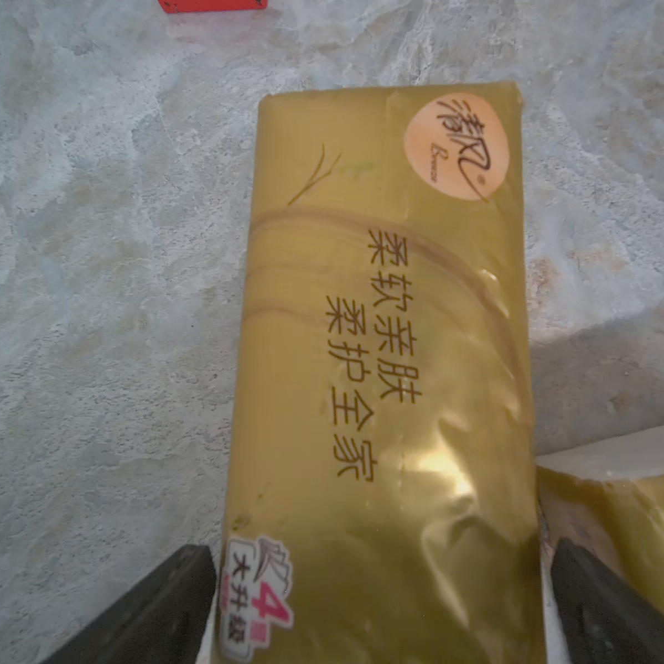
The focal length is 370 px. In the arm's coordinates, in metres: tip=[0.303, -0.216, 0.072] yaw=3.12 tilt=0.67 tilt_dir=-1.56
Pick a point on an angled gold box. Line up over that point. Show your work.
Angled gold box: pixel (386, 344)
Going straight down, the gripper lands at: (388, 554)
Gap right in the image ≈ 0.000 m
Gap up in the image ≈ 0.049 m
Image right, in the arm's axes = (cos(yaw), sin(yaw)) = (cos(3.12), sin(3.12)) = (-1.000, 0.022)
Image up, in the arm's axes = (-sin(yaw), cos(yaw)) = (-0.022, -1.000)
Move = gap right × image right + gap up × image up = 0.000 × (-1.000, 0.022) + 0.049 × (-0.022, -1.000) = (-0.001, -0.049) m
Goal = tip + move = (0.303, -0.216) + (-0.001, -0.049) = (0.302, -0.265) m
Length of the move = √((-0.001)² + (-0.049)²) = 0.049 m
Lined up already (within 0.02 m)? 0.049 ≥ 0.02, so no
